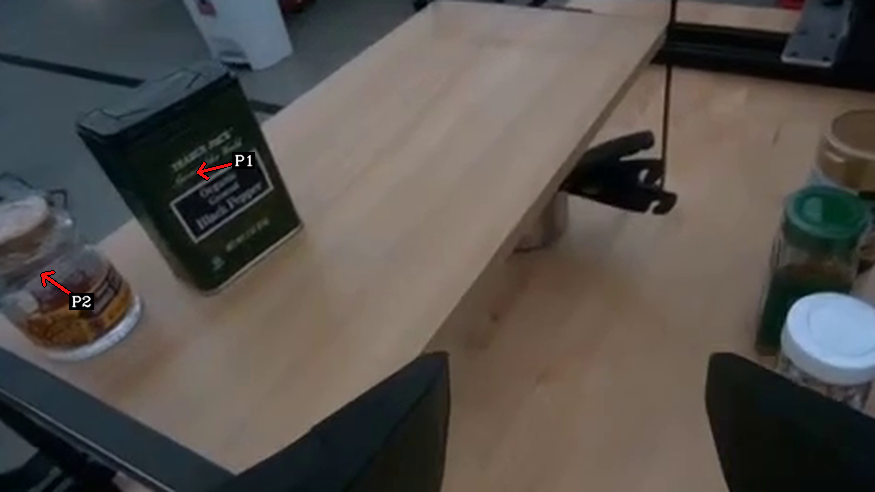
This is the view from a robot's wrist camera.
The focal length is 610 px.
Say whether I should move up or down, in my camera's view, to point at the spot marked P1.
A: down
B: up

B

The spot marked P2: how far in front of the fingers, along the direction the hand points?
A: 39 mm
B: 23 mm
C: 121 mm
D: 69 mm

C

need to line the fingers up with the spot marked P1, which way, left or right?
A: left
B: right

A

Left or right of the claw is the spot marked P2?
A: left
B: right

A

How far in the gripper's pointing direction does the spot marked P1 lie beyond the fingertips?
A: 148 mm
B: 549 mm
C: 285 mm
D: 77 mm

A

